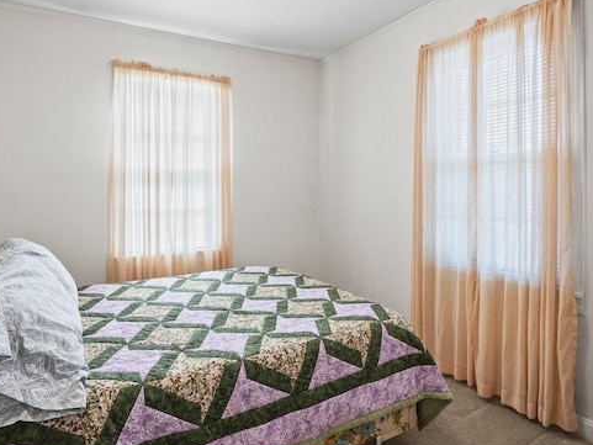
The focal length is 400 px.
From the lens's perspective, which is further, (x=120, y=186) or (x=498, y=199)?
(x=120, y=186)

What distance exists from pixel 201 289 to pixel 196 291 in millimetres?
59

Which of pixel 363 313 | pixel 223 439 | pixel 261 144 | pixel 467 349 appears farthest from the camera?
pixel 261 144

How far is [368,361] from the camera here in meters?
1.95

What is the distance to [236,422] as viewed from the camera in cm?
159

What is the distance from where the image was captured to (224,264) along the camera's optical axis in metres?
3.73

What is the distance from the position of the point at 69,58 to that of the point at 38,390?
8.91ft

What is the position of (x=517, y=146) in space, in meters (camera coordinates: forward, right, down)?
(2.40, 1.31, -0.46)

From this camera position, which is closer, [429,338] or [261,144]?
[429,338]

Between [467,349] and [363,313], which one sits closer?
[363,313]

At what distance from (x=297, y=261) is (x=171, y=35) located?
2508 millimetres

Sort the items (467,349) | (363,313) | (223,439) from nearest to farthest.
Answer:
1. (223,439)
2. (363,313)
3. (467,349)

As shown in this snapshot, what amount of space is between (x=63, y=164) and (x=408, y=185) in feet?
9.11

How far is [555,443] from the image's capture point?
7.35 feet

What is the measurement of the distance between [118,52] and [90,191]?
1.19m

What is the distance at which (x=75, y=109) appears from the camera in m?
3.06

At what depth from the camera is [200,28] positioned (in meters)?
3.31

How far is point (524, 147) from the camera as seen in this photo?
238cm

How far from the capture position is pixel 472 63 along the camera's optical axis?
8.59ft

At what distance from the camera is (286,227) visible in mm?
4152

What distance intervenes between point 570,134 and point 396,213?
1443 mm

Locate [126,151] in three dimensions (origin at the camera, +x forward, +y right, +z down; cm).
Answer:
(322, -142, -60)

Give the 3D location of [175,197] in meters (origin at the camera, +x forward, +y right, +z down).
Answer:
(3.46, -1.07, -0.22)
